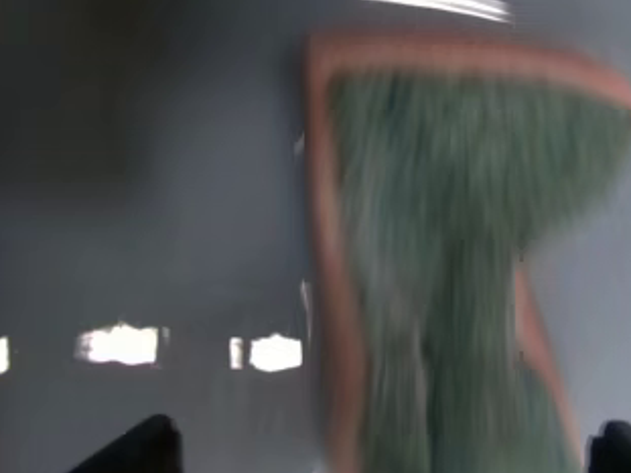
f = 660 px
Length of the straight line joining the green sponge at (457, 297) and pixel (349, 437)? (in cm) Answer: 3.9 cm
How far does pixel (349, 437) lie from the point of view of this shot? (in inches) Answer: 5.6 in
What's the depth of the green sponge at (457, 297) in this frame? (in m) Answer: 0.128 m
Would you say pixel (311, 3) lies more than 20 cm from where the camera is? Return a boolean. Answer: False
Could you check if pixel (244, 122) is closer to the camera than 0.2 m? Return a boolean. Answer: True
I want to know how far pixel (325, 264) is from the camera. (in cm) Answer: 12.6 cm
